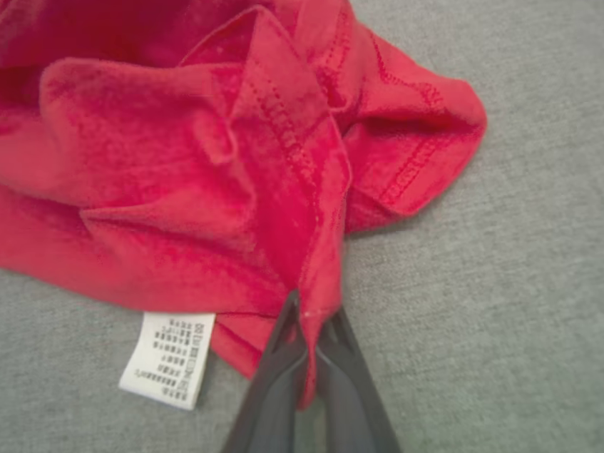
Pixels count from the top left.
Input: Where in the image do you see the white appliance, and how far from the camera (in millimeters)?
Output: No white appliance in this image.
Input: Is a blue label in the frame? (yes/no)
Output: No.
Input: Would you say the white care label is behind the spot at (22,149), depth-wise, from the camera's view? (yes/no)
Output: No.
Input: Where in the image do you see a red cloth, and how far from the camera (in millimeters)?
Output: (190,159), 106 mm
Input: Estimate depth: the spot at (580,240).
Output: 94 mm.
Input: So how far away from us is the spot at (126,210) in this picture?
Output: 104 mm.
